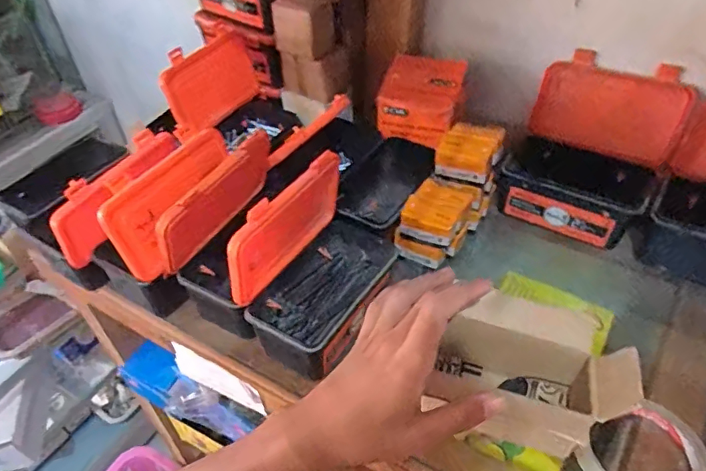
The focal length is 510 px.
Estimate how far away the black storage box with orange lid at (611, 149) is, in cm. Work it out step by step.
Edges: (672, 64), (592, 246)
Actual size: about 20.8 cm
Apparent size = sqrt((672 - 592)^2 + (246 - 64)^2) = 199 px
Depth = focal length * actual size / apparent size = 510 * 20.8 / 199 = 53.3 cm
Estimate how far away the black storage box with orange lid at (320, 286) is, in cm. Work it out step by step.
Edges: (380, 236), (270, 357)
Actual size: about 14.2 cm
Apparent size = sqrt((380 - 270)^2 + (357 - 236)^2) = 164 px
Depth = focal length * actual size / apparent size = 510 * 14.2 / 164 = 44.2 cm
